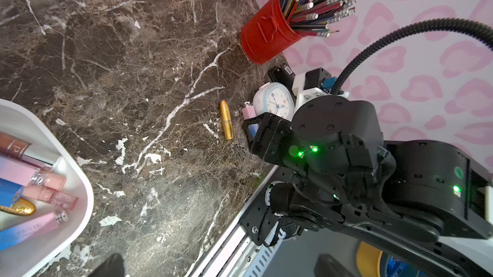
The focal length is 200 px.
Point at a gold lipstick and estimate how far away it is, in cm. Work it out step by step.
Position in the image: (225, 112)
Opposite edges: (222, 100), (229, 139)
Span in the image = sqrt((229 - 222)^2 + (139 - 100)^2) = 40 px
Real span ≈ 7.4 cm
Depth = focal length * real span / span in the image = 200 * 7.4 / 40 = 37.0 cm
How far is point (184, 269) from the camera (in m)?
0.34
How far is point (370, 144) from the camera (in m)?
0.18
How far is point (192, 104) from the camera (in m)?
0.38
